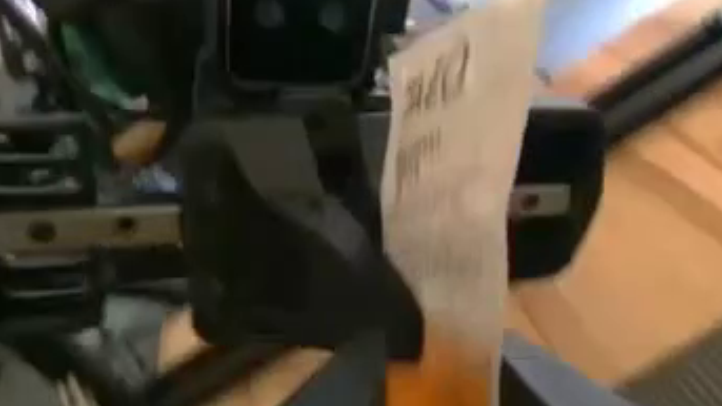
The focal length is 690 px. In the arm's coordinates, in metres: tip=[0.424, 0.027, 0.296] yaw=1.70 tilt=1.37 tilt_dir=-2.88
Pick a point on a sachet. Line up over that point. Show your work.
Sachet: at (453, 190)
Going straight down, the gripper lands at: (461, 388)
Error right in the image ≈ 0.014 m
Error up in the image ≈ 0.014 m
Image right, in the arm's axes = (cos(yaw), sin(yaw)) = (cos(1.70), sin(1.70)) = (-0.129, 0.992)
Image up, in the arm's axes = (-sin(yaw), cos(yaw)) = (-0.992, -0.129)
Move = error right * image right + error up * image up = 0.014 * (-0.129, 0.992) + 0.014 * (-0.992, -0.129) = (-0.016, 0.012) m
New position = tip + move = (0.424, 0.027) + (-0.016, 0.012) = (0.408, 0.039) m
Length of the move = sqrt((-0.016)^2 + 0.012^2) = 0.02000 m
Lined up to begin with (within 0.02 m)? 0.02000 >= 0.02, so no
